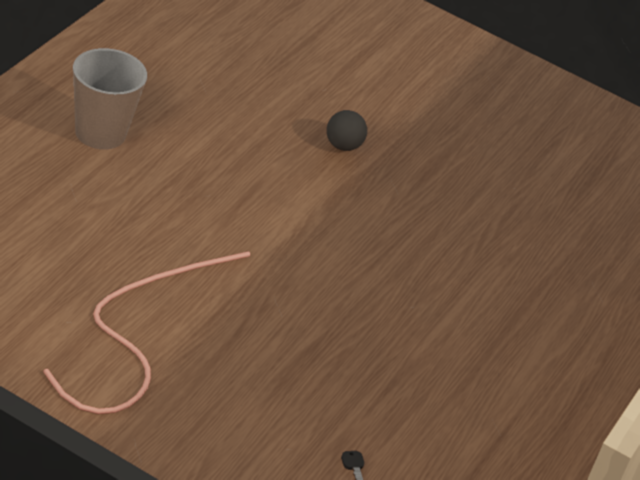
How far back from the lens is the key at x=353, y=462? approximately 1.67 meters
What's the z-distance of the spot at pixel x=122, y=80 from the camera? approximately 1.93 meters
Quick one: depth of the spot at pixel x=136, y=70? approximately 1.91 meters
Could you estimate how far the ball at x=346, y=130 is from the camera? approximately 1.97 meters
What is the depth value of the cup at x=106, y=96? approximately 1.87 meters
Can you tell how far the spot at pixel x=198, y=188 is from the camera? approximately 1.91 meters
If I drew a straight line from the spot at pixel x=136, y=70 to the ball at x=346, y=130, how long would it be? approximately 0.23 meters
